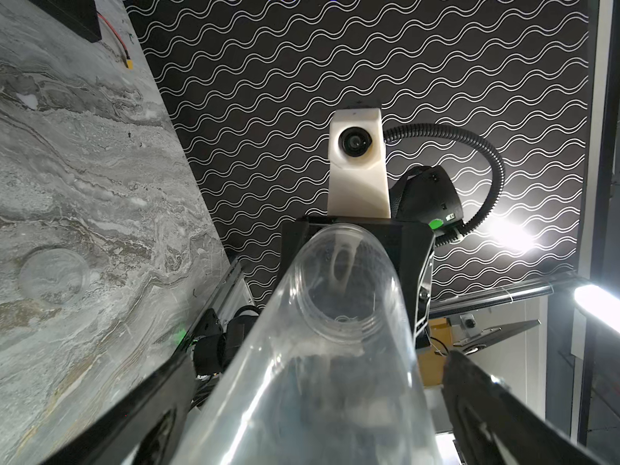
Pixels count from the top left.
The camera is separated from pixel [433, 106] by 0.577 meters.
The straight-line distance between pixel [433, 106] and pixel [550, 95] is 0.254 meters.
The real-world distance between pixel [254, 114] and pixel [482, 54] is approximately 0.525 meters.
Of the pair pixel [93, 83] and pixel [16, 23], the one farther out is pixel [93, 83].
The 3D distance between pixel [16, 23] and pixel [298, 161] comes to 0.475 meters.
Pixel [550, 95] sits 0.547 meters from the camera.
